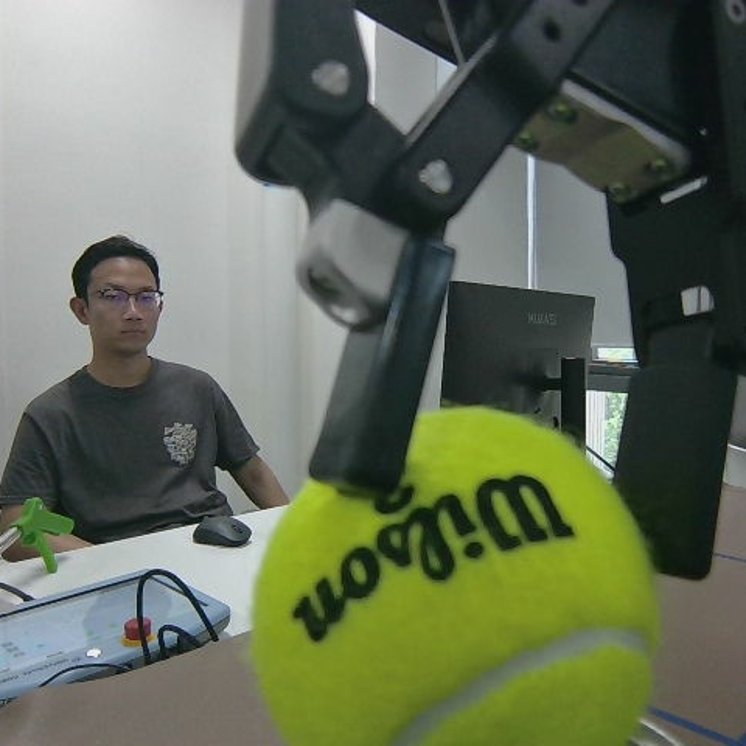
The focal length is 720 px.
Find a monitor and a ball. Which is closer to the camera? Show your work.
Monitor: pixel (516, 353), depth ≈ 115.6 cm
Ball: pixel (471, 605), depth ≈ 9.1 cm
Compare the depths: 9.1 < 115.6
Closer to the camera: ball
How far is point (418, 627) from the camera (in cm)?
9.0
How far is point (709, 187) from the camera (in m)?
0.13
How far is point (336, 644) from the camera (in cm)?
9.3
